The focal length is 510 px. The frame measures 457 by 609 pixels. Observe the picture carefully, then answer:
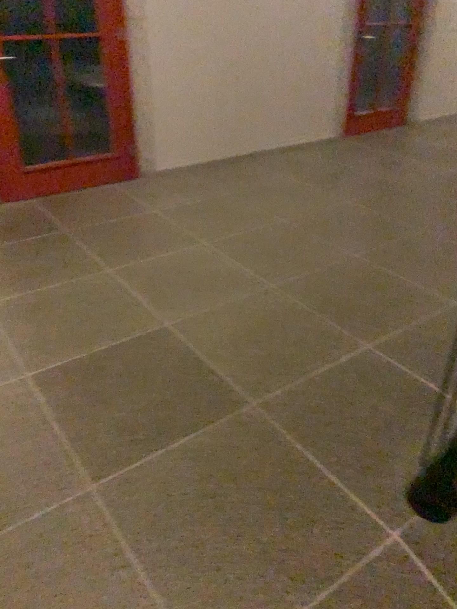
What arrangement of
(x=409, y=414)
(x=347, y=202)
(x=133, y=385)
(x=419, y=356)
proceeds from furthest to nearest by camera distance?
(x=347, y=202) → (x=419, y=356) → (x=133, y=385) → (x=409, y=414)

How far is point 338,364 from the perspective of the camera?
87.4 inches

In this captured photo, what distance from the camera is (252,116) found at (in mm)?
4762

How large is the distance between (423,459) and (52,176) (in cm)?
336

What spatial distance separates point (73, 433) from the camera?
185 centimetres

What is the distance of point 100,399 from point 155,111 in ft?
9.55

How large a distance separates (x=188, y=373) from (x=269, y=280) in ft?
2.97

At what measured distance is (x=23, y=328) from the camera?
2.42m

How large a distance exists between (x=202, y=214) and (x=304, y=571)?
2.70 meters

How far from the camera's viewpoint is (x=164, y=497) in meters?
1.62

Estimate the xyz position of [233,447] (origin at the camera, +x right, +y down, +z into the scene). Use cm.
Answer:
(2, 53, 181)

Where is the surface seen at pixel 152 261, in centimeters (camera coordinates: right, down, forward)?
(-45, -22, 305)

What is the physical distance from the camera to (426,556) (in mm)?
1454

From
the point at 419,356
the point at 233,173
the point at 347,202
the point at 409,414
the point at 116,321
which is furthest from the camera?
the point at 233,173

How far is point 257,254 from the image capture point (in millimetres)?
3141

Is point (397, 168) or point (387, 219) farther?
point (397, 168)

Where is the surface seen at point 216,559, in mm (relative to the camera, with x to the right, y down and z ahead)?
(-31, 744, 1440)

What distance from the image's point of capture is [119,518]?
1551 millimetres

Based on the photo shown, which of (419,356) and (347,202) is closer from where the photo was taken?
(419,356)

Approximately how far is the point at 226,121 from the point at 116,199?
4.52 feet

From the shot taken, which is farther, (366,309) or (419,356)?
(366,309)

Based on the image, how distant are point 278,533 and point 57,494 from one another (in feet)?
2.33

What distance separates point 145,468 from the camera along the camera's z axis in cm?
172
